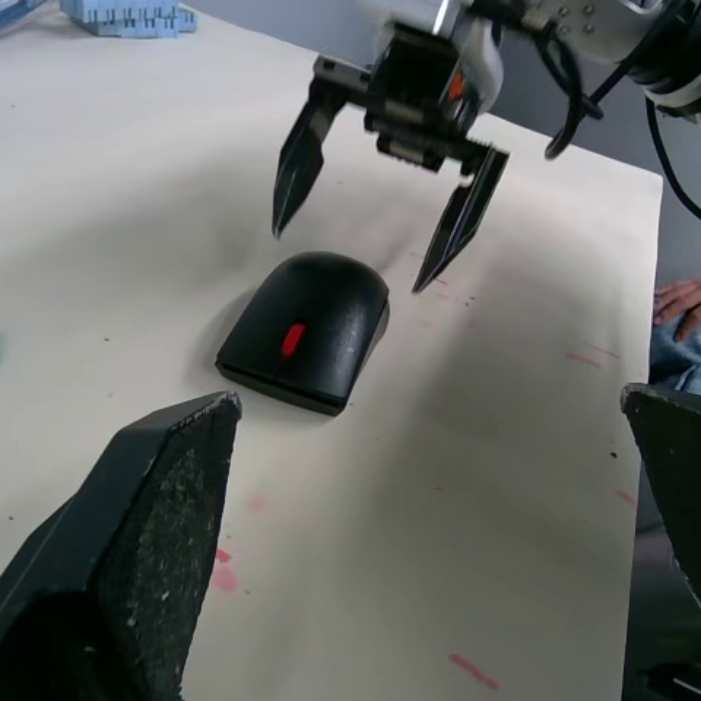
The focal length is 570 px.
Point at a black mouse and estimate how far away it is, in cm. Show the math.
Location: (298, 346)
Endpoints: (252, 299), (367, 356)
Size in pixels = sqrt((367 - 252)**2 + (356 - 299)**2) = 128 px
True size ~ 5.9 cm
Depth = focal length * true size / size in pixels = 570 * 5.9 / 128 = 26.3 cm
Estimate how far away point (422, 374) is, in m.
0.282
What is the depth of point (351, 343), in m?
0.254
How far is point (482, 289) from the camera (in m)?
0.365
